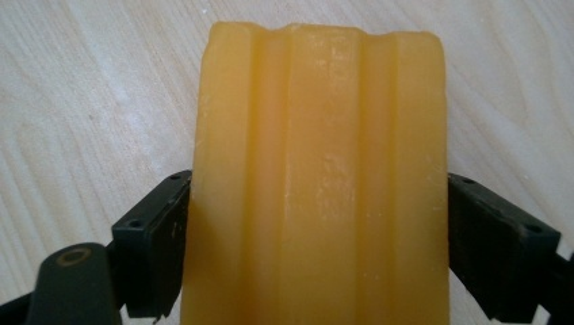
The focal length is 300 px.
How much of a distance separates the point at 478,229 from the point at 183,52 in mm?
116

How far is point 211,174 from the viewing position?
0.08 metres

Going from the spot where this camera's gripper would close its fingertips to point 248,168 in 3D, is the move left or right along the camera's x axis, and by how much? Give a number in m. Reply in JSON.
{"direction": "left", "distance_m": 0.019}

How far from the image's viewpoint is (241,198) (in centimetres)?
7.6

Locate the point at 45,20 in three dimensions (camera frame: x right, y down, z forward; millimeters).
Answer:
(-96, -56, 116)

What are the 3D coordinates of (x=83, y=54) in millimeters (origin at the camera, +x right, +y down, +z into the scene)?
(-80, -42, 115)

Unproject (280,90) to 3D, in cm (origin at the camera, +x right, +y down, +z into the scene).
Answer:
(-0.2, -2.0, 8.0)

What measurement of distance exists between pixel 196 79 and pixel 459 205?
100 mm

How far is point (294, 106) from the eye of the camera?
0.08 metres

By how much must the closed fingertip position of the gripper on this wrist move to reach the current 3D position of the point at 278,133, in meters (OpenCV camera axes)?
(-0.011, -0.014, -0.034)

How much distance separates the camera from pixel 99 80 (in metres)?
0.11

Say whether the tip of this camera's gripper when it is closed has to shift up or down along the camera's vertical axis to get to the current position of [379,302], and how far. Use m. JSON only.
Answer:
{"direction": "down", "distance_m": 0.028}

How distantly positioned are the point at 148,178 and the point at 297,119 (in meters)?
0.07

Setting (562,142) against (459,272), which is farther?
(562,142)

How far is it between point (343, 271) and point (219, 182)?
3.8cm

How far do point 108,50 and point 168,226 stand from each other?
87 mm

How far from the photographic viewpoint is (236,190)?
0.08m

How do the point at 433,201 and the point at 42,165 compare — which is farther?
the point at 42,165

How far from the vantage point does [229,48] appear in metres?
0.08

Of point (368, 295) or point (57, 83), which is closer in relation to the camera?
point (368, 295)

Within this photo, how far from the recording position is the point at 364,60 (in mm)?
83

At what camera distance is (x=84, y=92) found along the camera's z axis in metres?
0.11

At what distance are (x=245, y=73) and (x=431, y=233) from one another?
0.211 feet

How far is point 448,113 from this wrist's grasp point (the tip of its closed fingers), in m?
0.06

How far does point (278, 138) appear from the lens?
7.8 centimetres
